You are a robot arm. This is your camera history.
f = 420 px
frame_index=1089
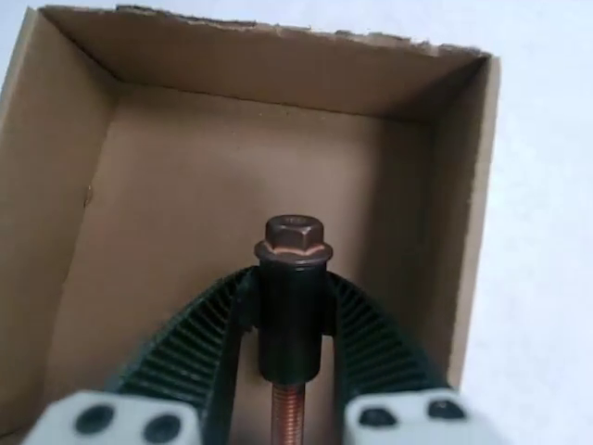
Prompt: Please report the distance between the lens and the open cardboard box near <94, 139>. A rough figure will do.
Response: 18 cm

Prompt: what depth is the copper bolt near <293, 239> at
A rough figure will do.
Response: 12 cm

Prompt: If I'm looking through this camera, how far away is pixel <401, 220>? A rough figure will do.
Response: 17 cm

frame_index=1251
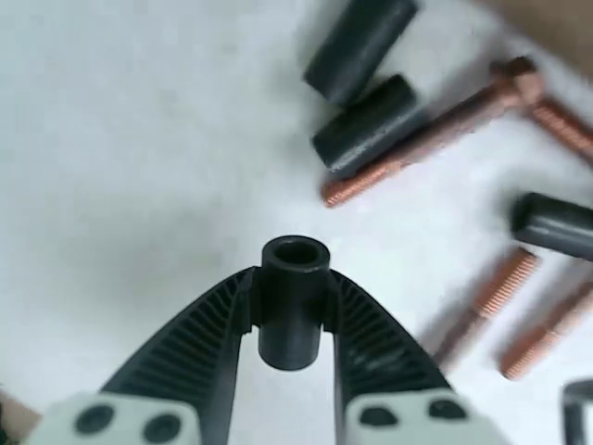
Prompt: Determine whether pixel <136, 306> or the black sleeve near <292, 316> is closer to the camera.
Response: The black sleeve near <292, 316>

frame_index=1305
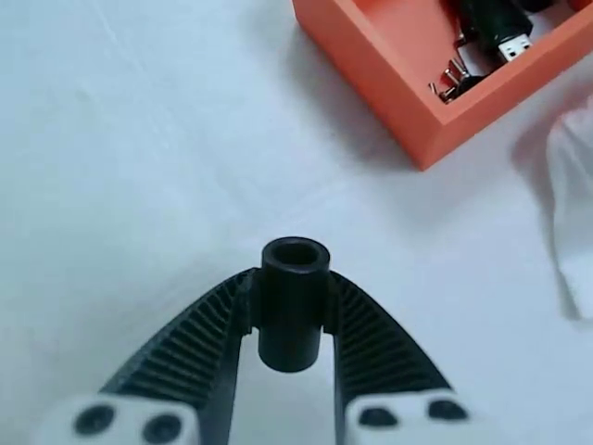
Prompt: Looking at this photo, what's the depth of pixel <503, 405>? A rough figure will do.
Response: 16 cm

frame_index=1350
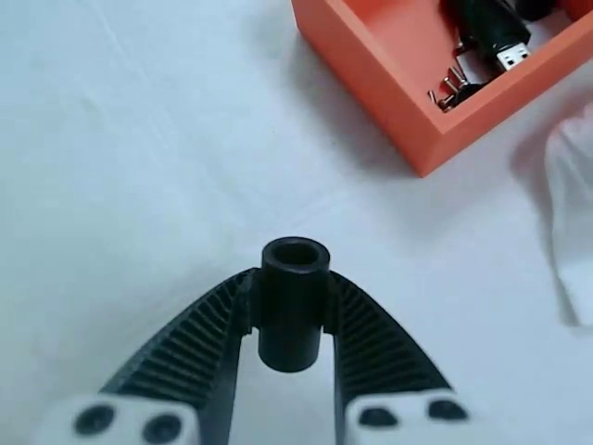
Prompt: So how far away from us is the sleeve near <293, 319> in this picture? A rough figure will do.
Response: 12 cm

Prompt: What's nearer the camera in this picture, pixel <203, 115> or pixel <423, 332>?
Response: Pixel <423, 332>

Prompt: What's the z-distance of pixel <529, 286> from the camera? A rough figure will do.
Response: 17 cm

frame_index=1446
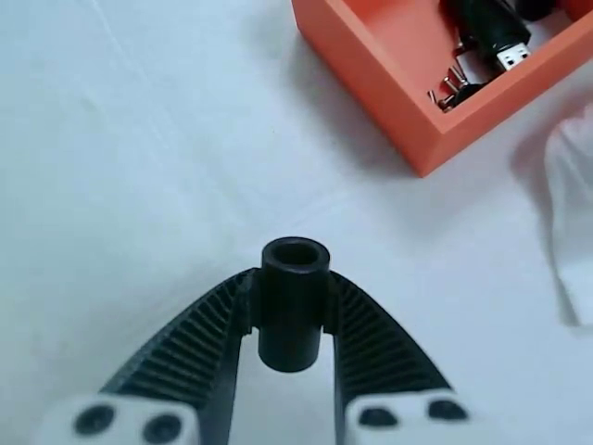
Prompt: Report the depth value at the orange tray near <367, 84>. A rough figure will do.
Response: 18 cm

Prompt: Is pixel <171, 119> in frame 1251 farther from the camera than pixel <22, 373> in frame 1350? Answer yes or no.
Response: No

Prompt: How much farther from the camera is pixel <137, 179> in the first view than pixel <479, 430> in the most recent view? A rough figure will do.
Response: 11 cm

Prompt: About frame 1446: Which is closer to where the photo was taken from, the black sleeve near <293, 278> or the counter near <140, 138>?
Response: The black sleeve

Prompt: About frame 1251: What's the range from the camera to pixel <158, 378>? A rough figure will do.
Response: 9 cm

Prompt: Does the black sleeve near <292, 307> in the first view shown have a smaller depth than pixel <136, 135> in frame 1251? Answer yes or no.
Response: Yes

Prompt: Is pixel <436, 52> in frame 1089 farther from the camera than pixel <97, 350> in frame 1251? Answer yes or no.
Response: No

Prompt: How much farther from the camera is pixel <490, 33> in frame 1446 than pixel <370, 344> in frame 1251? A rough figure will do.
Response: 9 cm

